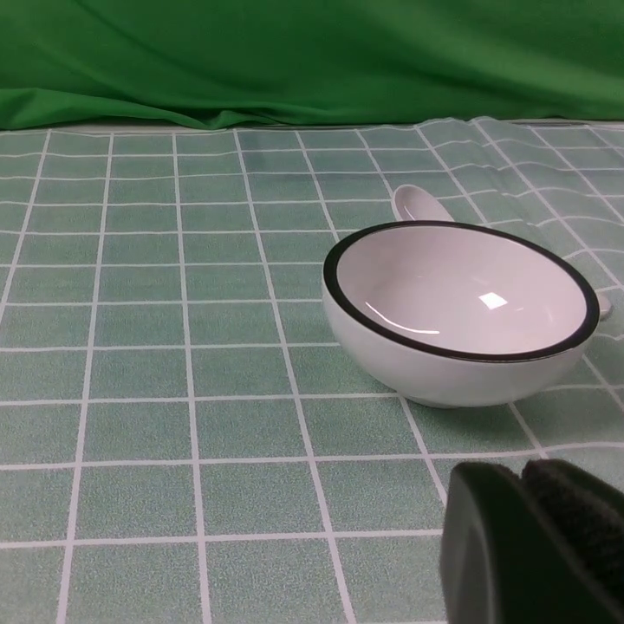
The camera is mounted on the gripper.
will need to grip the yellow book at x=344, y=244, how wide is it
No yellow book in view
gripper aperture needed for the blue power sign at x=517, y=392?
Not found
Measure the width of the white bowl at x=461, y=313 from the image.
Roughly 105 millimetres
